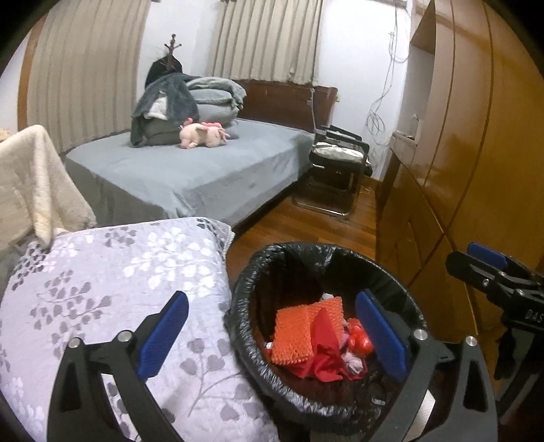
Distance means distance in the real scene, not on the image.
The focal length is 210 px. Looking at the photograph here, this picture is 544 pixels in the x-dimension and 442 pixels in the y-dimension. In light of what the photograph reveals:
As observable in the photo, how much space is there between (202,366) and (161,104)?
4.779 ft

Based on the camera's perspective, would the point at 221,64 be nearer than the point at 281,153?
No

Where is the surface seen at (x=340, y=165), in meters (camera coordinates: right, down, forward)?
(0.488, -0.474, 1.377)

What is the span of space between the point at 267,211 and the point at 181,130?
0.83 metres

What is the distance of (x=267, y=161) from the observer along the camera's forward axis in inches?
47.40

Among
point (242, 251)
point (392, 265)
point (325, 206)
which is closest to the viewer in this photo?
point (392, 265)

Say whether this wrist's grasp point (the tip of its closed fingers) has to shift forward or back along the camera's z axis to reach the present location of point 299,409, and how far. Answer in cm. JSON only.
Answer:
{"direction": "forward", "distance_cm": 2.8}

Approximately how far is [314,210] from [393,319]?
62.26 inches

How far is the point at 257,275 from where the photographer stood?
0.31m

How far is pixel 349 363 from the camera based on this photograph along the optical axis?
1.060ft

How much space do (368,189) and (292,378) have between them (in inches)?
92.79

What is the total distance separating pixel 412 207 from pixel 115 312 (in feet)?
3.59

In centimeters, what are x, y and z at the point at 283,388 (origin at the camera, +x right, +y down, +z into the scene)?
(1.2, 16.9, 17.9)

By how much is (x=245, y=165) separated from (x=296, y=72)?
1747 millimetres

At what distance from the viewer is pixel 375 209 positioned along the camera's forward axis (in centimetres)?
186.0

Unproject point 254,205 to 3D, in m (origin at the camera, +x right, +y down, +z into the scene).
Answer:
(-0.098, -0.149, 1.183)

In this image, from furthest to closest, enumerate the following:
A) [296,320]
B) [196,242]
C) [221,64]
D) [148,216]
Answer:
[221,64]
[148,216]
[196,242]
[296,320]

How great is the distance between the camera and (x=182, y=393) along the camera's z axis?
6.90 inches

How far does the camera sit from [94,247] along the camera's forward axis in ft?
1.08

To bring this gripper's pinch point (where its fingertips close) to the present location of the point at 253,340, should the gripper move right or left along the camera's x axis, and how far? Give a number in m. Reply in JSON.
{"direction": "left", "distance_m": 0.022}

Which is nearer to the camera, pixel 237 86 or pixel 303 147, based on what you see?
pixel 237 86

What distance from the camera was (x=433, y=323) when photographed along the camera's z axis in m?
0.36

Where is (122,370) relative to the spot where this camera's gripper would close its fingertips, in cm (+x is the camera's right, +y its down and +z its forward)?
(-5.3, 1.5, -8.4)

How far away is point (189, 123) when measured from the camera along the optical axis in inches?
43.67

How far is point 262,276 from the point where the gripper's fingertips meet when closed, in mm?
194

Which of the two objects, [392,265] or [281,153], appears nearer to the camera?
[392,265]

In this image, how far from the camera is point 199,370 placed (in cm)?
20.6
